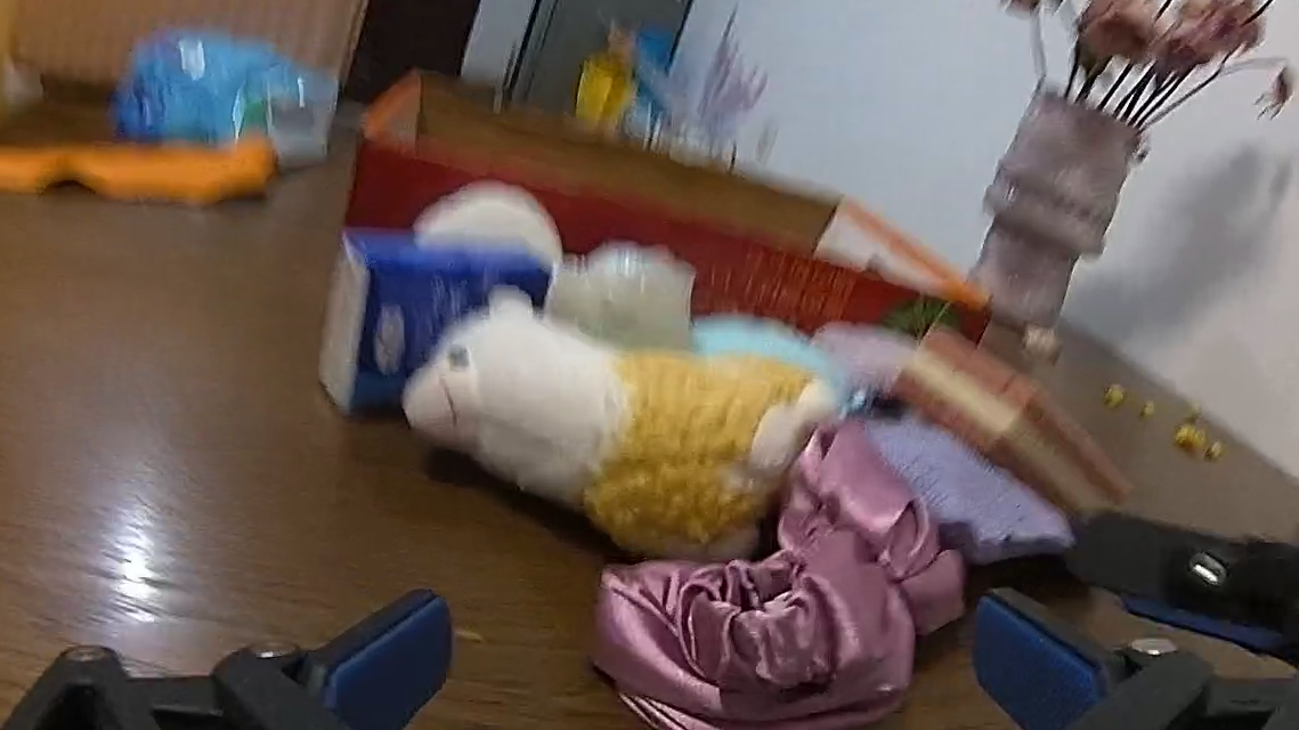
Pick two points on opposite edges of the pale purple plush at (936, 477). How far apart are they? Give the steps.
Actual span ~ 7.9 cm
Edges: (866, 424), (1037, 554)
Span in the image = sqrt((1037 - 866)**2 + (554 - 424)**2) = 215 px
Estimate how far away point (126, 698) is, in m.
0.072
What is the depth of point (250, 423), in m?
0.236
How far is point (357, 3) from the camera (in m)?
0.565
